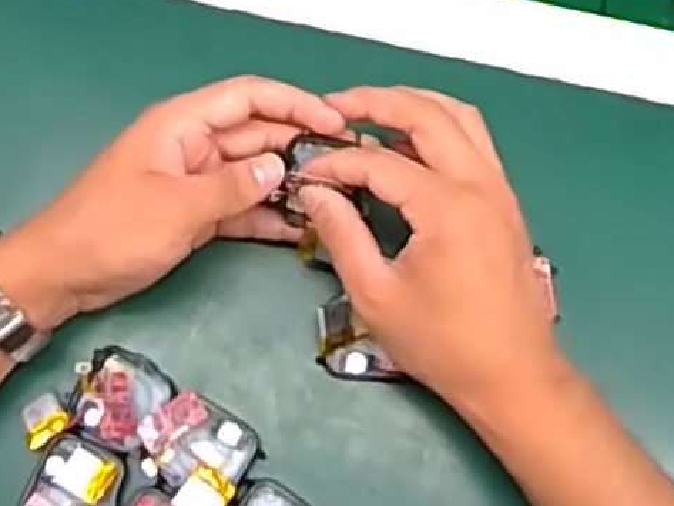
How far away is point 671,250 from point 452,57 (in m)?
0.14

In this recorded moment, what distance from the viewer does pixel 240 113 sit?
0.43 metres

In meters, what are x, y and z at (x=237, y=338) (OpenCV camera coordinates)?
(-0.046, 0.038, 0.474)

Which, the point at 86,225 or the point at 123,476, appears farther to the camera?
the point at 123,476

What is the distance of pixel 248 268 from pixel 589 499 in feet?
0.59

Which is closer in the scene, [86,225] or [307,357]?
[86,225]

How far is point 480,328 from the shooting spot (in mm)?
402

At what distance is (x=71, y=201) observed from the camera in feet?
1.38

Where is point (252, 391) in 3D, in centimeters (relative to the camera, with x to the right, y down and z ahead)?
(-3.8, 6.1, 47.1)

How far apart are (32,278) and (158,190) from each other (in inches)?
2.49

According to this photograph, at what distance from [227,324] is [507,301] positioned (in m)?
0.14

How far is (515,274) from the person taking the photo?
405 millimetres

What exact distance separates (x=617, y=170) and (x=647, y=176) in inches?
0.56

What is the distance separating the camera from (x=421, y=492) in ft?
1.53

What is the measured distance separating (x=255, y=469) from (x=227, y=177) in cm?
13.1

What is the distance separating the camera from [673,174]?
19.37 inches

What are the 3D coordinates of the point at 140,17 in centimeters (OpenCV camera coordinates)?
(-10.1, -12.1, 50.8)

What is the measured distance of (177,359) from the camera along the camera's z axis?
47.1 cm

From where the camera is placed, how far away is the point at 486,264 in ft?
1.31

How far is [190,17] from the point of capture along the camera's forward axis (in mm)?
511

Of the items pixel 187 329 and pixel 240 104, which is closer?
pixel 240 104
